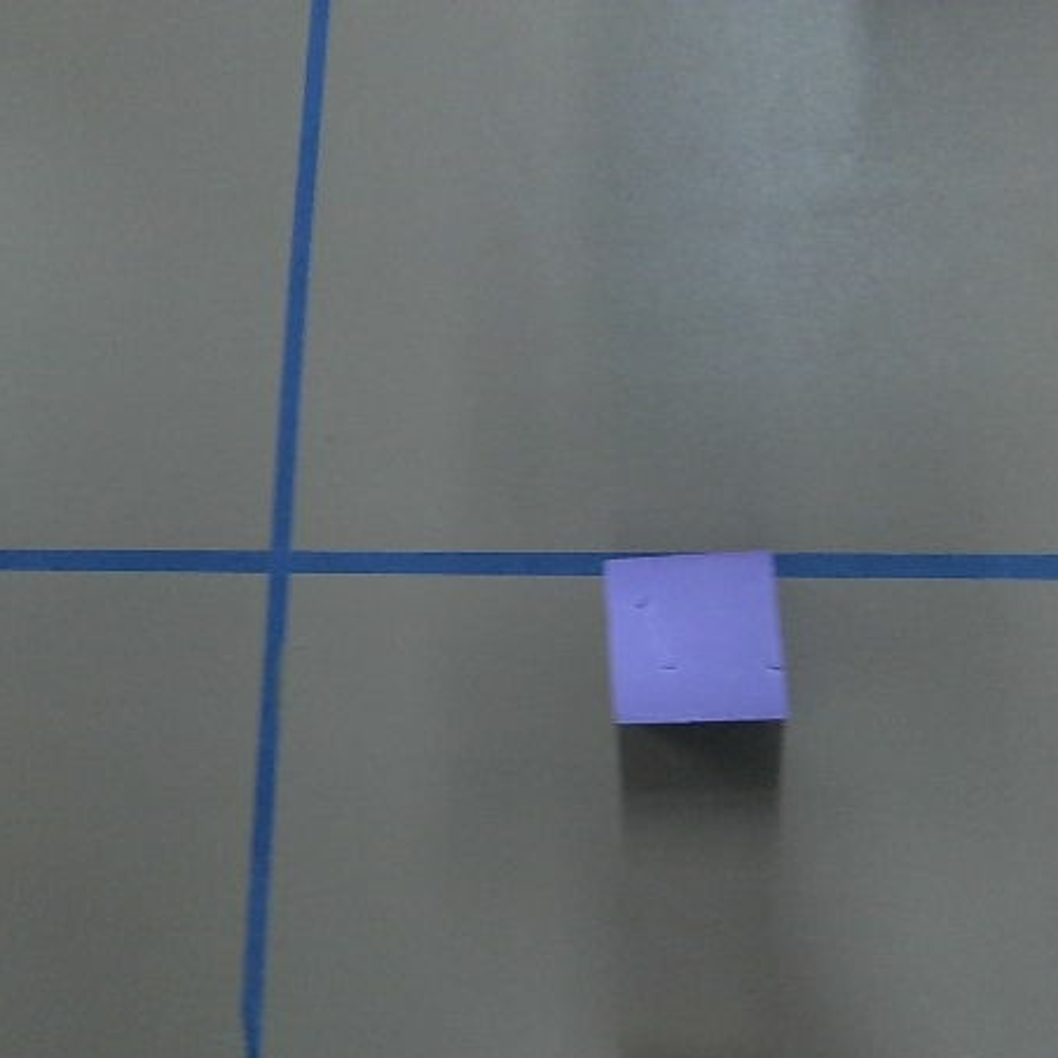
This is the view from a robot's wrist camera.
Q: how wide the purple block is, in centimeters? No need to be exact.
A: around 6 cm
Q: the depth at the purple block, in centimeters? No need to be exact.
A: around 39 cm
